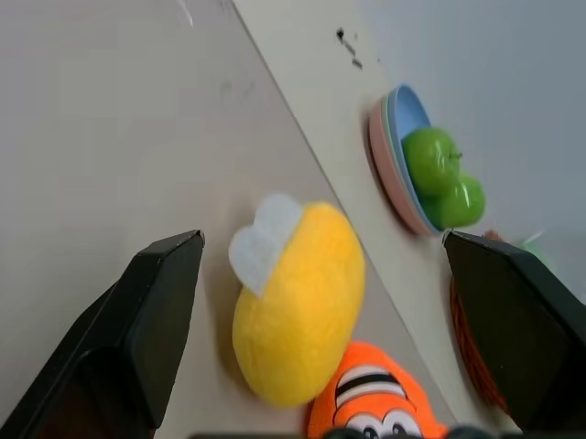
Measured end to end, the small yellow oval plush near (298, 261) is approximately 9.4cm.
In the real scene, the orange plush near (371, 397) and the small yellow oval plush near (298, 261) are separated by 8.0cm, point to point.
